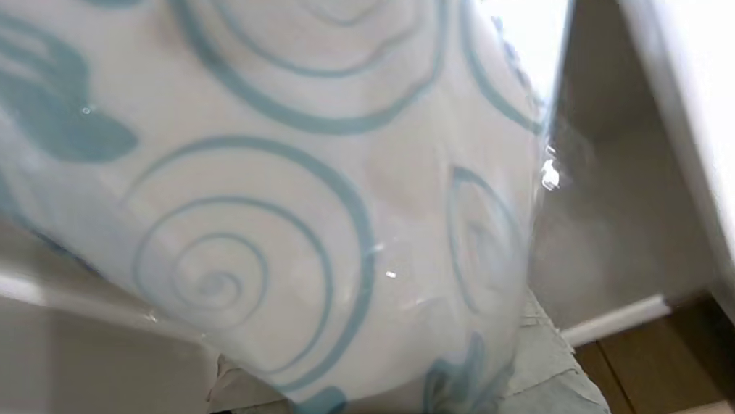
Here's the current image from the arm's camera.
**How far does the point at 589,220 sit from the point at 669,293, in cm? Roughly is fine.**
~8 cm

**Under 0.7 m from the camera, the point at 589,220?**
Yep

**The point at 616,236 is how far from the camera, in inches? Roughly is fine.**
14 in, roughly.

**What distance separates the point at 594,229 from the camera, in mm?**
The depth is 381 mm.

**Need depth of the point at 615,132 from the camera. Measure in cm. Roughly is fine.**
It's about 36 cm away.

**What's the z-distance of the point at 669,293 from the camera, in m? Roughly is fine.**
Maybe 0.33 m.

